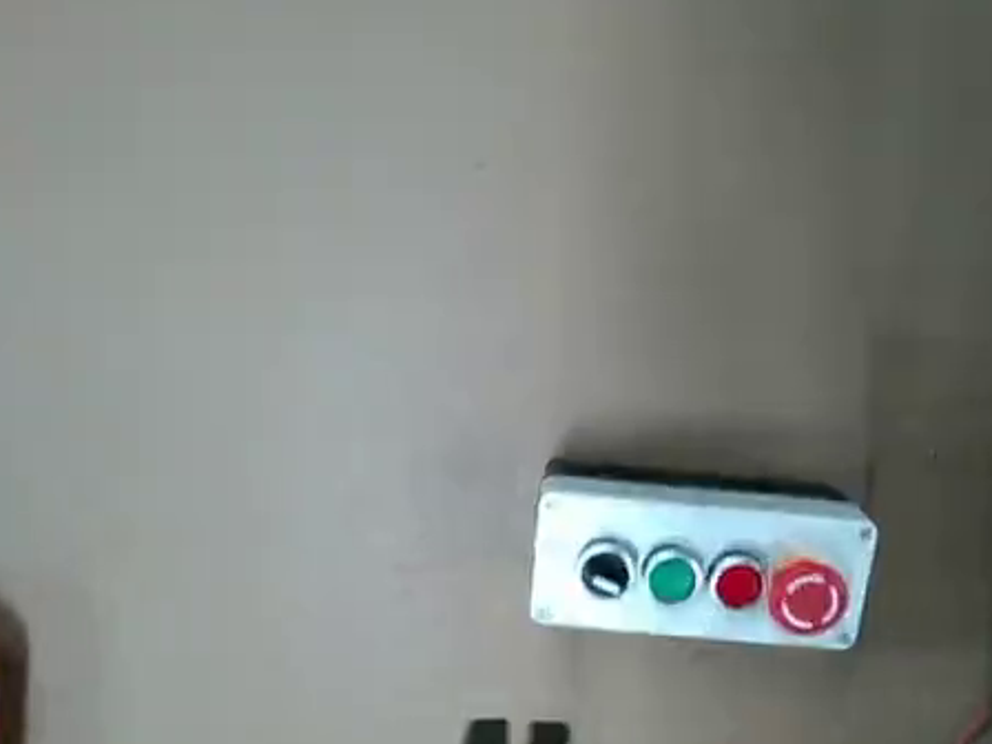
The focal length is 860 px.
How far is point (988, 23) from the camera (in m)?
0.422
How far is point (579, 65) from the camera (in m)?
0.428
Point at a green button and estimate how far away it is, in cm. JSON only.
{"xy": [669, 576], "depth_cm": 42.4}
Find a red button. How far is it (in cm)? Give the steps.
Pixel: (809, 592)
Opposite edges: (771, 597), (846, 597)
Apparent size = 846 − 771 = 75 px
Real size ≈ 3.6 cm
Distance from the camera = focal length × real size / apparent size = 860 × 3.6 / 75 = 41.3 cm
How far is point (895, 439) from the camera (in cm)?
48.3
